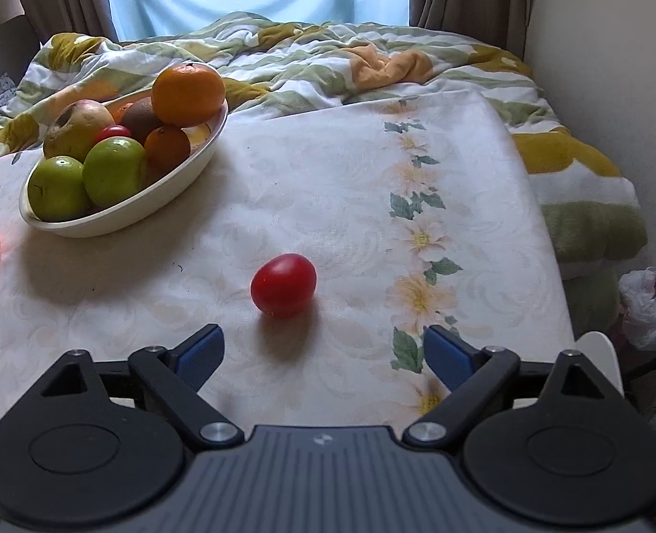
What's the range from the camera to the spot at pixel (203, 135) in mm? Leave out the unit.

256

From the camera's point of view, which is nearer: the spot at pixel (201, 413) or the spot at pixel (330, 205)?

spot at pixel (201, 413)

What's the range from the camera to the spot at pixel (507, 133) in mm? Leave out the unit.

246

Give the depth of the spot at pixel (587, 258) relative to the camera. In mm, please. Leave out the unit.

357

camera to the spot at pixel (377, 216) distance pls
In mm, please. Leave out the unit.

216

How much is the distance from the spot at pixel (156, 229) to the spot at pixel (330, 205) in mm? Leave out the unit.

117

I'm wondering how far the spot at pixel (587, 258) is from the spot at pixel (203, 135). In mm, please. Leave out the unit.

446

